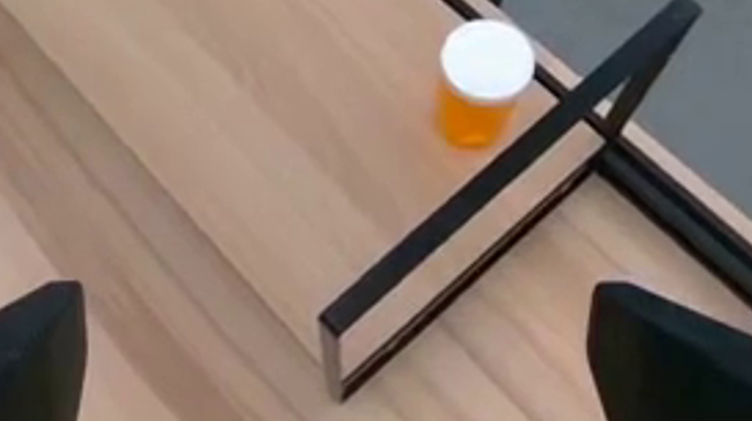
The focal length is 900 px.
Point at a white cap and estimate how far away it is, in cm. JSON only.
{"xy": [486, 50], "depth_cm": 43.6}
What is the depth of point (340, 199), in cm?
48.5
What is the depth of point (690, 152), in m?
1.432
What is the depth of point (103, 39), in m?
0.537
